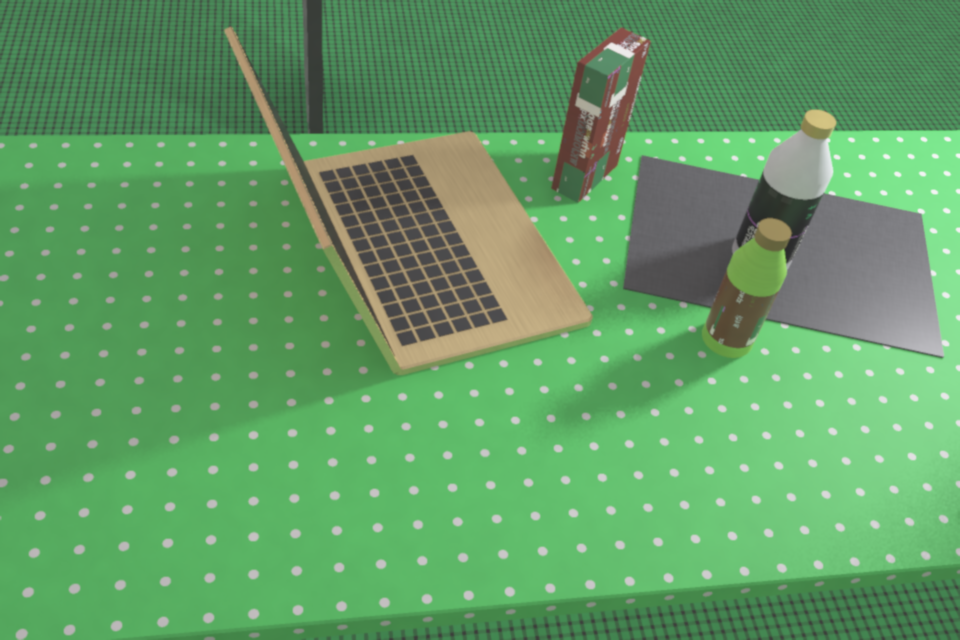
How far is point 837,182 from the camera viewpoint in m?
1.226

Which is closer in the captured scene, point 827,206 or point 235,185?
point 235,185

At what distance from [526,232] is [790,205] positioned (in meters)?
0.272

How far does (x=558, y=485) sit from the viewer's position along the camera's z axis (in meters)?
0.893

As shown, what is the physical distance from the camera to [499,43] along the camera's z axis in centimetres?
283.6

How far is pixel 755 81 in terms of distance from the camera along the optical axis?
2.847 m

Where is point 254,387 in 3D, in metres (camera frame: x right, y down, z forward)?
(-0.206, 0.062, 0.929)

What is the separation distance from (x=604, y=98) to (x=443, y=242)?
22.2 cm

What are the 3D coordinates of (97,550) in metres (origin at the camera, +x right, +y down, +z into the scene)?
(-0.303, 0.183, 0.806)

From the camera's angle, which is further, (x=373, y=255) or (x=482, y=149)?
(x=482, y=149)

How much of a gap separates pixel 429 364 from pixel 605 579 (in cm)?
25.9

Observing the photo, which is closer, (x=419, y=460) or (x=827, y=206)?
(x=419, y=460)

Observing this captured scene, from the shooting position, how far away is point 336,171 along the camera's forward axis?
3.680 feet

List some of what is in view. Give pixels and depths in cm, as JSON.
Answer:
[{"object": "laptop", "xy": [428, 244], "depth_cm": 106.1}]

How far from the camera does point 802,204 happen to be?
1023mm

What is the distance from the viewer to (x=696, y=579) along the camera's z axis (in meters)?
0.846

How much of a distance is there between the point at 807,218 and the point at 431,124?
5.347ft

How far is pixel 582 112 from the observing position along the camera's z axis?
1.069 m
